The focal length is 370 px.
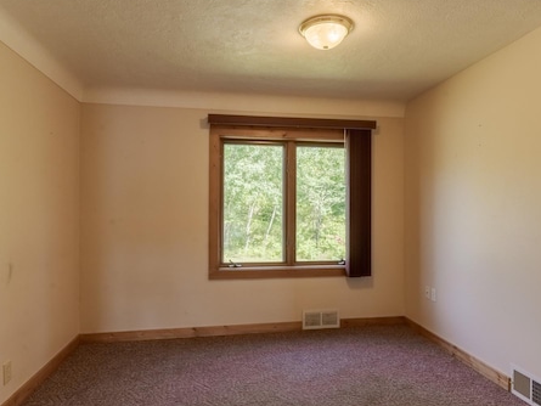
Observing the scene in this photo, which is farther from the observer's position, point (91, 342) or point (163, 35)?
point (91, 342)

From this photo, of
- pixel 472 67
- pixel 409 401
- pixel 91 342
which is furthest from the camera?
pixel 91 342

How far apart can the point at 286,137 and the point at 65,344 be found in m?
2.67

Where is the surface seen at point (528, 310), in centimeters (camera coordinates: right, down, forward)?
(164, 68, 227)

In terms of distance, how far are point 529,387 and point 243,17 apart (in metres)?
2.86

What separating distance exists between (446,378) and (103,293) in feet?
9.81

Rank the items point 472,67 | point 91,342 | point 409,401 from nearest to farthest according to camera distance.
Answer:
point 409,401 < point 472,67 < point 91,342

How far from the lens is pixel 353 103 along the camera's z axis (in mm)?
3831

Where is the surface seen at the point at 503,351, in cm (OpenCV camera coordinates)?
(161, 103, 249)

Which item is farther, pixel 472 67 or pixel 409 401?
pixel 472 67

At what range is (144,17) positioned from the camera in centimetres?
222

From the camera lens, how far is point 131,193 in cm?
360

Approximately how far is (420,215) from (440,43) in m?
1.69

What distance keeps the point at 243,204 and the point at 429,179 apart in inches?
71.9

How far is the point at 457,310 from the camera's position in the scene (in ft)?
9.87

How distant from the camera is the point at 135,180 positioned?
3.60 m

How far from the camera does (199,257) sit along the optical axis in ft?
12.1

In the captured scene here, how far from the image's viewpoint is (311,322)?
3740 millimetres

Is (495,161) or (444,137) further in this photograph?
(444,137)

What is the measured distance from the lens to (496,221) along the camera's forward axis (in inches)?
101

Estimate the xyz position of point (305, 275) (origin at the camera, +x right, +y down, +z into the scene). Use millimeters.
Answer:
(367, 738, 3791)

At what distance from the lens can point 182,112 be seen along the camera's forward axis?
366cm

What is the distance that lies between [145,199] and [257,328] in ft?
5.44
